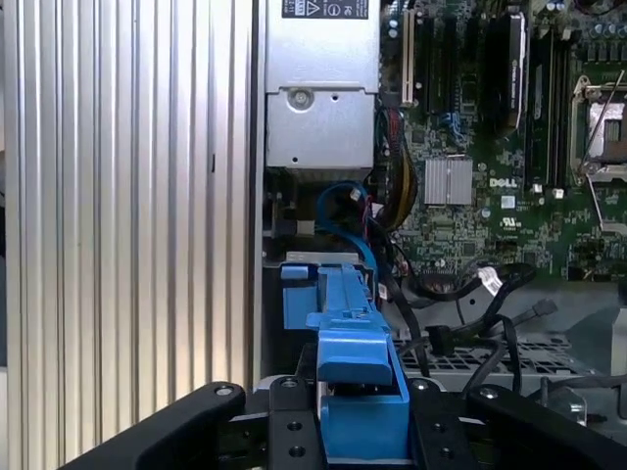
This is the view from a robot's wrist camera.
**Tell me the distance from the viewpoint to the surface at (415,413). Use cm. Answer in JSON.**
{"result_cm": 9.8}

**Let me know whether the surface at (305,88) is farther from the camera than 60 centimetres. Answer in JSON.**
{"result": false}

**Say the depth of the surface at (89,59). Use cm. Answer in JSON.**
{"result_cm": 39.0}

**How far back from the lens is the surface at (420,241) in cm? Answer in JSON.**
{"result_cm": 36.9}

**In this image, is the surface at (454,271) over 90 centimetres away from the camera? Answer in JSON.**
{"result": false}

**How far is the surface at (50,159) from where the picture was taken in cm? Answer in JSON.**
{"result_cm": 39.5}

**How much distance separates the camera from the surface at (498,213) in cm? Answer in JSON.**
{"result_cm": 36.6}

